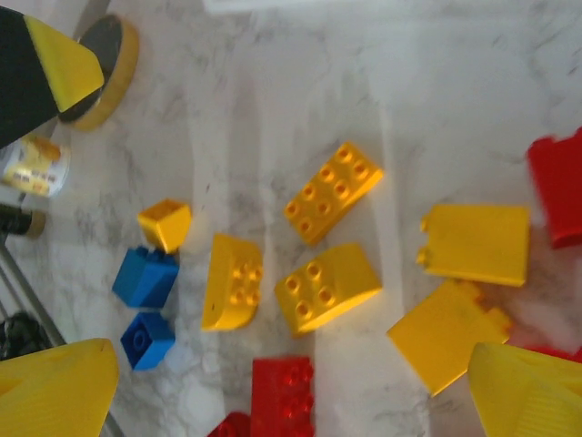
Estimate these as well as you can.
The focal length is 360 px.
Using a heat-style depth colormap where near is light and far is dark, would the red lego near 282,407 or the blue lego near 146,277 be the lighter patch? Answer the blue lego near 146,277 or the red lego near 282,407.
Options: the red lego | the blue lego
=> the red lego
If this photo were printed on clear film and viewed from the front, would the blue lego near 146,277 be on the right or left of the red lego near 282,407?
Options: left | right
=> left
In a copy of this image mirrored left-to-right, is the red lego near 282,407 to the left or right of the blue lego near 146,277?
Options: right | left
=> left
